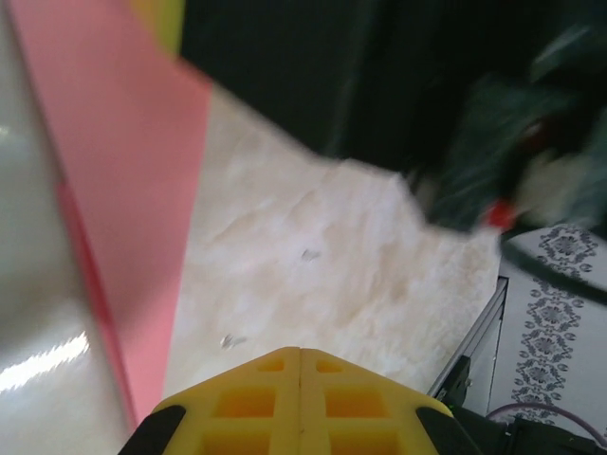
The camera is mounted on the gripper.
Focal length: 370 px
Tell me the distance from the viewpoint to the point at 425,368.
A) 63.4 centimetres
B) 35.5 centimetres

B

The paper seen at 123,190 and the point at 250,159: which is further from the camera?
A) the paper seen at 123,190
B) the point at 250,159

B

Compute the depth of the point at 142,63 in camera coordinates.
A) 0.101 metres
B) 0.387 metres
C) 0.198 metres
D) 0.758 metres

A

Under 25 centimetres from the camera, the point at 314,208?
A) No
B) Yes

B

